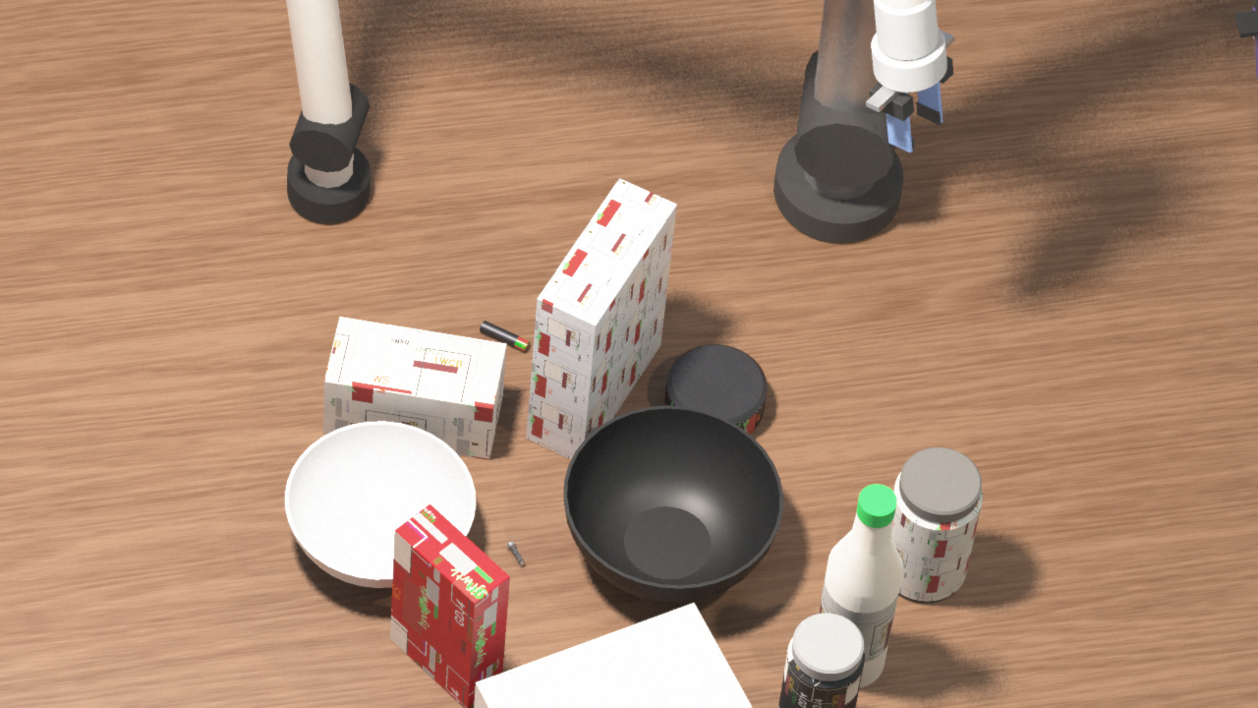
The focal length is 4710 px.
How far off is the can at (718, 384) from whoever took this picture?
~397 cm.

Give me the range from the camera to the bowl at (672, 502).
~393 cm.

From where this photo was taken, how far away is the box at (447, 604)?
~372 cm.

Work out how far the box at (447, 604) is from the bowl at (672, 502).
~29 cm.

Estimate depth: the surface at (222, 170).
~411 cm.

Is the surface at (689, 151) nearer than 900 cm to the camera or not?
Yes.

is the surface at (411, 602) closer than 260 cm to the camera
No.

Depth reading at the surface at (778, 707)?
~379 cm.

